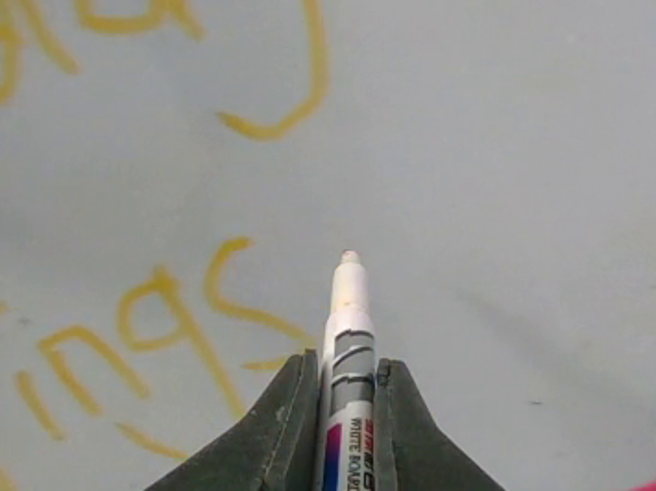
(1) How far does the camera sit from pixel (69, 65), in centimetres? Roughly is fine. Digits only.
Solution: 20
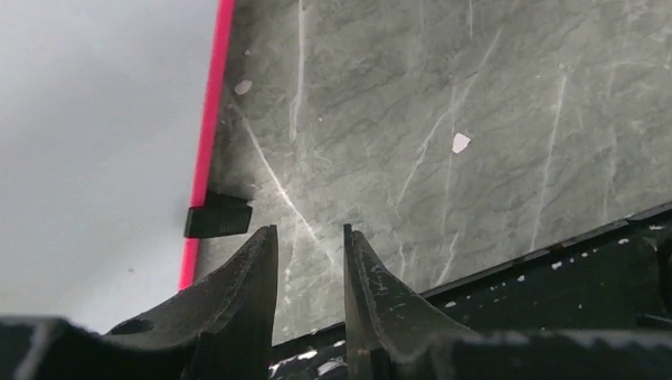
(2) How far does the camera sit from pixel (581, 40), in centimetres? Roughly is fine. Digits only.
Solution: 23
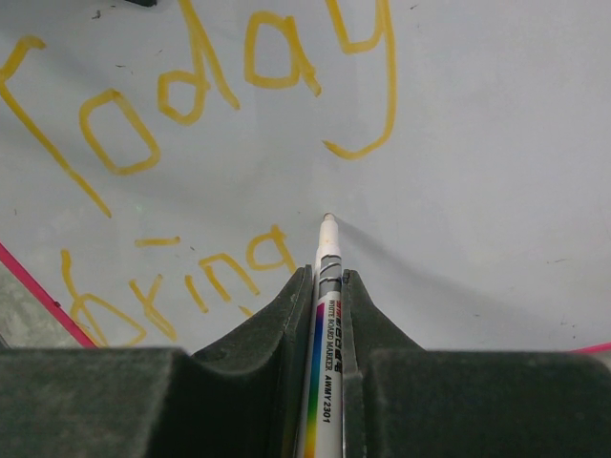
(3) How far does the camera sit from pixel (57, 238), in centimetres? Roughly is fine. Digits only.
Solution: 20
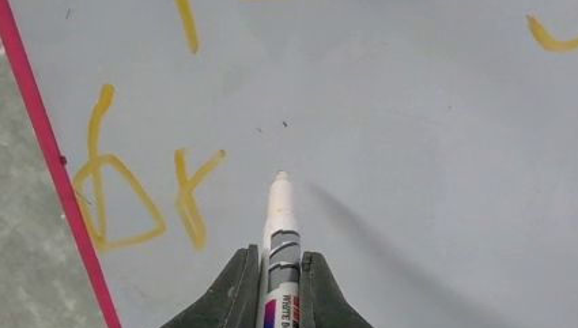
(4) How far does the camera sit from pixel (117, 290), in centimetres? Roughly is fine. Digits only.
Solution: 25
